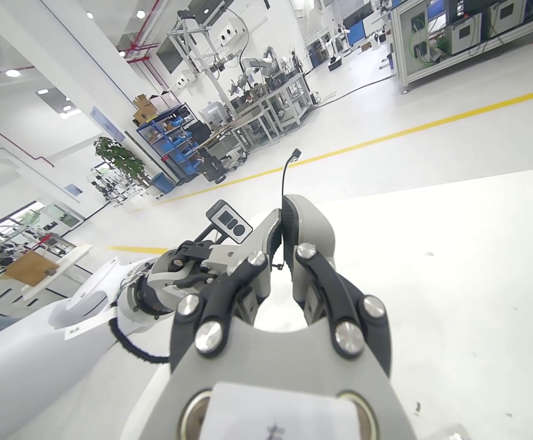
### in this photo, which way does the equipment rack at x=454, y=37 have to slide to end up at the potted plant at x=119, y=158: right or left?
left

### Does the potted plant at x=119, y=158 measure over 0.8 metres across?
no

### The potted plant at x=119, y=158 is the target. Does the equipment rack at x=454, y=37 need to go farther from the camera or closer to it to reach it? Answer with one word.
farther

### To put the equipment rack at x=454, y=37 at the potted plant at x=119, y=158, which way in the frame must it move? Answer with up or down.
down

